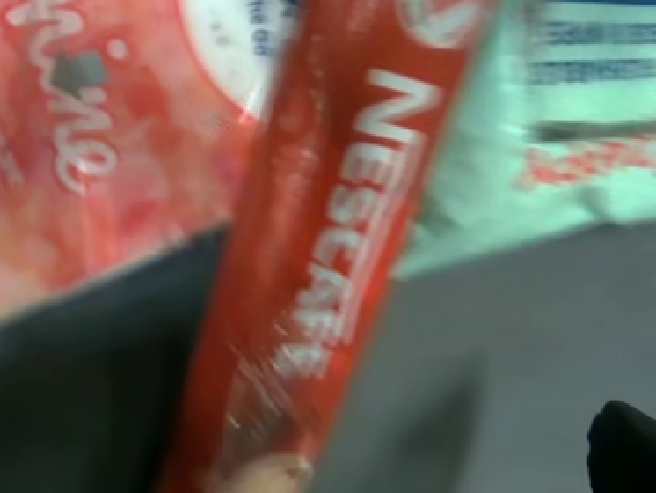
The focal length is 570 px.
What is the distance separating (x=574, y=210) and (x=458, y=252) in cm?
2.3

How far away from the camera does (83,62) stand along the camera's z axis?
68 millimetres

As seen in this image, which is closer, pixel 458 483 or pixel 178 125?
pixel 178 125

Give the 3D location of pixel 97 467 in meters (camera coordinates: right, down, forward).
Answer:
(-0.043, 0.041, 0.103)

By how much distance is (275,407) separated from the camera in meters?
0.087

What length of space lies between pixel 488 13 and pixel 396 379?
0.077 meters

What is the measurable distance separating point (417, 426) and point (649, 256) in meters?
0.071

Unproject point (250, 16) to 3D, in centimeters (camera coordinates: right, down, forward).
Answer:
(-1.0, -3.0, 7.4)

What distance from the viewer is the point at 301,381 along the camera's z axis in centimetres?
8.6

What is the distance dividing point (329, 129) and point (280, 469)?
5.3cm

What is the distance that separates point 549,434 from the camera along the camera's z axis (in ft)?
0.478

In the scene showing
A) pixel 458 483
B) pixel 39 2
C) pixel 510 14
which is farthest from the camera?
pixel 458 483

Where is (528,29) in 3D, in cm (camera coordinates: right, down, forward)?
(3.1, -3.4, 9.0)

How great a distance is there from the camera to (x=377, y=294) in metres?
0.086

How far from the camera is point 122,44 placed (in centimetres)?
6.9

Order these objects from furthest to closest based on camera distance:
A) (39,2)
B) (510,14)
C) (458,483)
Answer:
(458,483), (510,14), (39,2)

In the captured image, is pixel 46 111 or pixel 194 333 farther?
pixel 194 333

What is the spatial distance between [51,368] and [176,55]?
0.196 feet

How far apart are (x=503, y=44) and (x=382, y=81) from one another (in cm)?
2.6

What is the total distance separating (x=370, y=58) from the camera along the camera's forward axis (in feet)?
0.245

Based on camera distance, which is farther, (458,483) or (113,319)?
(458,483)

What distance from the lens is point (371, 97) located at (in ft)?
0.250

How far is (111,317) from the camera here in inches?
3.88
